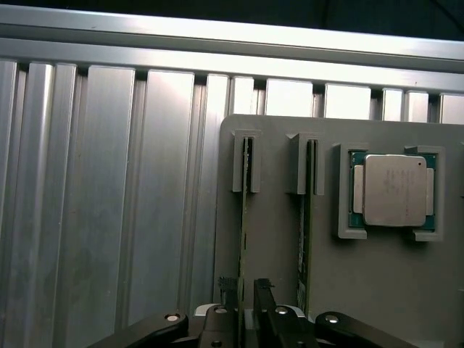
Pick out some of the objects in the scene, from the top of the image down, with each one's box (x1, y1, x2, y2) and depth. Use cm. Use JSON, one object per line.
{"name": "gray plastic tray", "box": [215, 115, 464, 347], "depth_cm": 18.1}
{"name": "silver CPU processor", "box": [353, 154, 428, 227], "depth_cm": 16.9}

